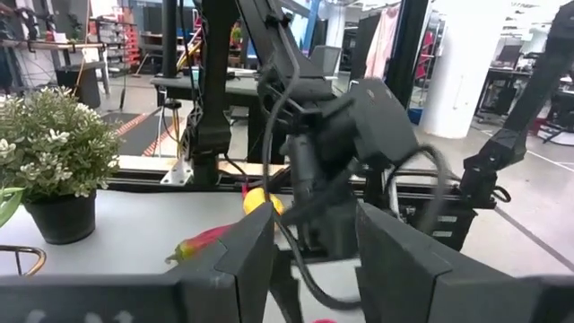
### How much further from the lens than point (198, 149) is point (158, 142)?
about 2.283 metres

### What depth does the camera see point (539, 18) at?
about 3.937 metres

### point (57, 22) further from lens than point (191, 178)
yes

